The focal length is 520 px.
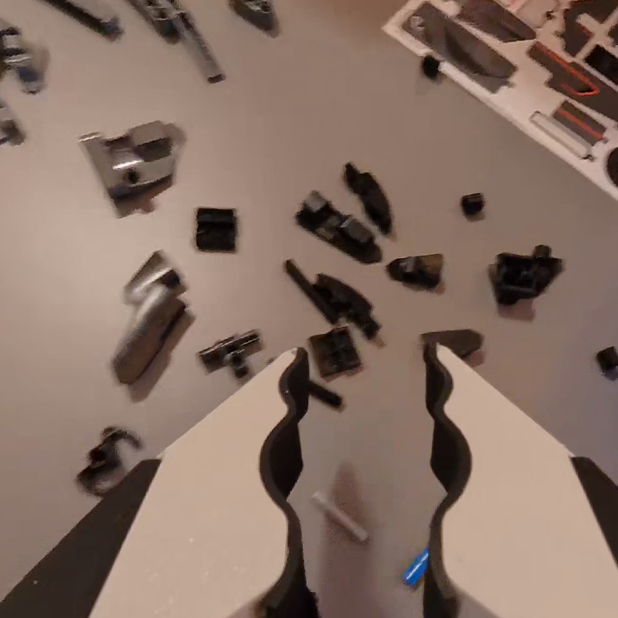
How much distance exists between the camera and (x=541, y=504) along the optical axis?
75mm

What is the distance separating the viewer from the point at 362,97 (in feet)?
0.834

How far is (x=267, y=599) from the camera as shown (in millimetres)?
64

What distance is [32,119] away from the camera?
242 millimetres

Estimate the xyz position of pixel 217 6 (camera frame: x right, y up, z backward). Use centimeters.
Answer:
(-3.8, 13.1, -27.2)

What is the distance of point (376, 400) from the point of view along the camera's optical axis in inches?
7.70

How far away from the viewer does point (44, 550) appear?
0.563 feet

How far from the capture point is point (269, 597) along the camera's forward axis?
0.210 ft

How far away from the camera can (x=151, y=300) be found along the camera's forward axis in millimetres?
199

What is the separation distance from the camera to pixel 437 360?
0.120 metres

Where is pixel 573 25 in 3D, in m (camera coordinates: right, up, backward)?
(0.135, 0.138, -0.278)

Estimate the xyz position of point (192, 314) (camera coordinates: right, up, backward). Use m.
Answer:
(-0.043, -0.005, -0.208)
